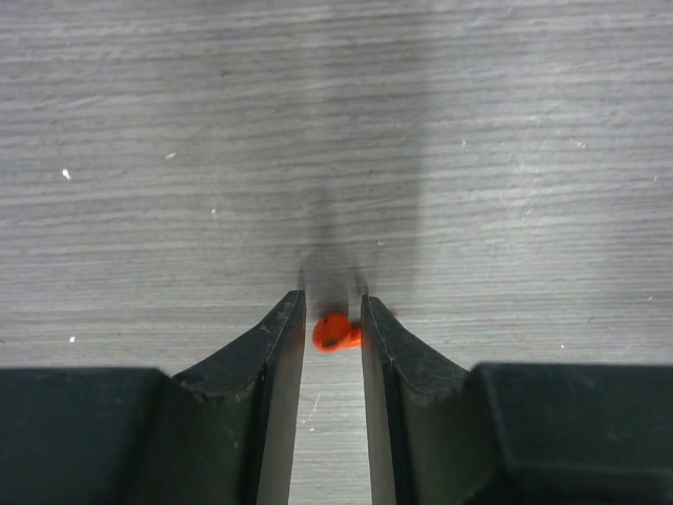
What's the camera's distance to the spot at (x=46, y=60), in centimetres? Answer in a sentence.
Measured from the camera, the spot at (x=46, y=60) is 11.7 centimetres away.
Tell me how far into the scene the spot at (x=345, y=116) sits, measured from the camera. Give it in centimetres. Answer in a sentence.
In camera coordinates, the spot at (x=345, y=116) has a depth of 12.3 centimetres.
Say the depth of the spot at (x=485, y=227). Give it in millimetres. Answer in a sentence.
The spot at (x=485, y=227) lies at roughly 140 millimetres from the camera.
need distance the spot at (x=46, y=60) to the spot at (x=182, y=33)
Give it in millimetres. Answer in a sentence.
Measured in 3D, the distance from the spot at (x=46, y=60) to the spot at (x=182, y=33) is 41 millimetres.
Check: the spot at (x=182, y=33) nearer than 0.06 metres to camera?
no
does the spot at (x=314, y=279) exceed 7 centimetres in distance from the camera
yes
